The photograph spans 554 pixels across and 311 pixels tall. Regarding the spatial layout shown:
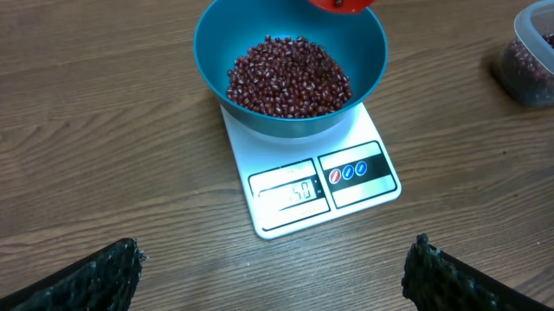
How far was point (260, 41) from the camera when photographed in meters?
0.315

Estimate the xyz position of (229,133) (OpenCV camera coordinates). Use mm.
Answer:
(-50, -24, 294)

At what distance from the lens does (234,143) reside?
0.289 metres

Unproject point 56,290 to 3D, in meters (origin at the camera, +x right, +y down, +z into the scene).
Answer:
(-0.049, 0.030, 0.062)

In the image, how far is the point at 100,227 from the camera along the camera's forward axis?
0.271 meters

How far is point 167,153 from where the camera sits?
306 millimetres

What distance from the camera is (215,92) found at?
0.216 m

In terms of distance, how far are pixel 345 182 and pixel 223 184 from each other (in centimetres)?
12.4

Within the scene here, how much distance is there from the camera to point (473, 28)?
0.405 m

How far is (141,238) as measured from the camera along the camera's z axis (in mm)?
267

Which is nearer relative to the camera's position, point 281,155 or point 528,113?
point 281,155

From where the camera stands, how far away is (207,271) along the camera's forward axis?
257mm

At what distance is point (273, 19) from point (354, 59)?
99mm

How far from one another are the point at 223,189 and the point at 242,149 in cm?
4.6

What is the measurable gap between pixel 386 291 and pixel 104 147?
1.059 feet

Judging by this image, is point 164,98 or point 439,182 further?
point 164,98

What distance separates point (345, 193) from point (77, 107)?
1.053ft

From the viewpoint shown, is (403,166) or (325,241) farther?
(403,166)

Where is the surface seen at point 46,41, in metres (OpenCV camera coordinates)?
(-0.308, -0.154, 0.371)

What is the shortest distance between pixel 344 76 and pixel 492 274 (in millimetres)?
238

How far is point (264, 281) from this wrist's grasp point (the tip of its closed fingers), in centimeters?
17.9

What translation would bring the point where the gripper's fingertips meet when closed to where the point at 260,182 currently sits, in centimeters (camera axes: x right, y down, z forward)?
(-1.6, -0.8, 17.8)

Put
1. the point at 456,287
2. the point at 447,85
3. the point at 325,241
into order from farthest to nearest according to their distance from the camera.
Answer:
1. the point at 447,85
2. the point at 325,241
3. the point at 456,287

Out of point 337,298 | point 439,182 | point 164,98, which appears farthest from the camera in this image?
point 164,98

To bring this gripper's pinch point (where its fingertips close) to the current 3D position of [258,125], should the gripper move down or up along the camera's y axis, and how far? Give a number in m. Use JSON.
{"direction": "up", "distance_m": 0.059}

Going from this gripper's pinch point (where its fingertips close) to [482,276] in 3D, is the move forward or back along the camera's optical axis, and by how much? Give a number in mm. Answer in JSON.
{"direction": "back", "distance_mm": 25}

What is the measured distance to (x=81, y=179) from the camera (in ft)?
0.952
